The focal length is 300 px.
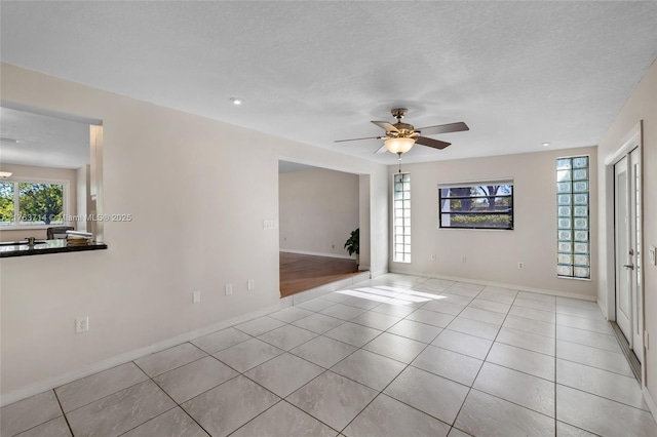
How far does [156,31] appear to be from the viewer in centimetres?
183

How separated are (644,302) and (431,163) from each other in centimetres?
438

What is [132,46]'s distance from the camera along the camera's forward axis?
6.55ft

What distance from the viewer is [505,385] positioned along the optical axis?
8.14 feet

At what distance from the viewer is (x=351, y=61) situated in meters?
2.19

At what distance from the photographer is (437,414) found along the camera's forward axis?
2.12m

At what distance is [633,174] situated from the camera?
9.77 ft

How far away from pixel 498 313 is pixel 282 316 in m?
3.03

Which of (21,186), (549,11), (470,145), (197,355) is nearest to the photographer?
(549,11)

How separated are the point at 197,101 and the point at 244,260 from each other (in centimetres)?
197

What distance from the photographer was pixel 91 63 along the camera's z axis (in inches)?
87.8

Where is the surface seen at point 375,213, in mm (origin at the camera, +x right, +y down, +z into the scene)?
(1014, -100, 6531)

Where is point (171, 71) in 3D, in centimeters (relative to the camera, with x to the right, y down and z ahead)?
(-123, -116, 236)

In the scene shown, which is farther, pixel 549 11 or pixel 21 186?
pixel 21 186

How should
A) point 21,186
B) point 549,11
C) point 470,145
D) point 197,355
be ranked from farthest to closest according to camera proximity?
point 21,186
point 470,145
point 197,355
point 549,11

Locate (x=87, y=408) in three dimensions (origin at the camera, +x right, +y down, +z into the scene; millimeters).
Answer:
(-1749, 1384, 2186)

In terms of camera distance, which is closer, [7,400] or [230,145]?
[7,400]

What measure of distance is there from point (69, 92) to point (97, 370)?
2422mm

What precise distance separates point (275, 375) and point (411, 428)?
1.20m

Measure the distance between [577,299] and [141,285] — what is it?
6.30 meters

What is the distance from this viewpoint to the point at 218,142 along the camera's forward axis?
3625mm

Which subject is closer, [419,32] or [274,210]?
[419,32]

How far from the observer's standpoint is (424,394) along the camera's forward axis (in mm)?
2357
